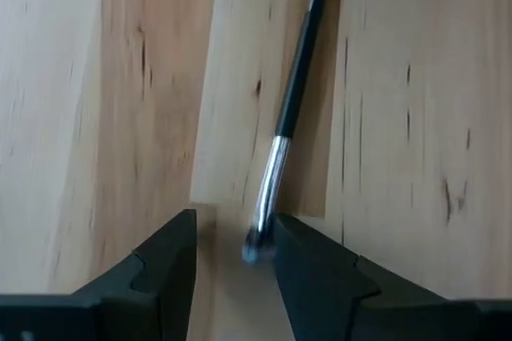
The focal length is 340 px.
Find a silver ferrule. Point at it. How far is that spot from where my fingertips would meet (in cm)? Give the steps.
Where the fingertips would meet: at (241, 229), depth ~ 11.0 cm
Silver ferrule: at (265, 206), depth ~ 10.6 cm
Ahead = object depth - fingertip depth = 10.6 - 11.0 = -0.4 cm
Right of the fingertips ~ 0.7 cm
Down from the fingertips ~ -0.8 cm
Distance = sqrt(ahead**2 + right**2 + down**2) = sqrt((-0.4)**2 + 0.7**2 + (-0.8)**2) = 1.1 cm
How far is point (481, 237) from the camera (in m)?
0.10
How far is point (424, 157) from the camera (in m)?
0.10
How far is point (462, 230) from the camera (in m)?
0.10
